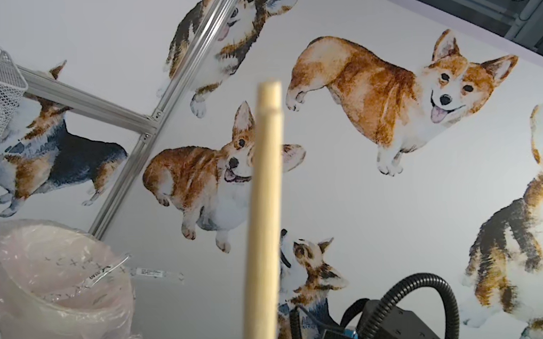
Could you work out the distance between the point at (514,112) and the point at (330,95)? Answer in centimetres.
34.9
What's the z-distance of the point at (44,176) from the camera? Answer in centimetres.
73.9
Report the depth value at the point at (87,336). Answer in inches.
17.1
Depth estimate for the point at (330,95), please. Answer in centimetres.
81.2
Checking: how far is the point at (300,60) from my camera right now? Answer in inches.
33.2
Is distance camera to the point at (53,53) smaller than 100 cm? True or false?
True
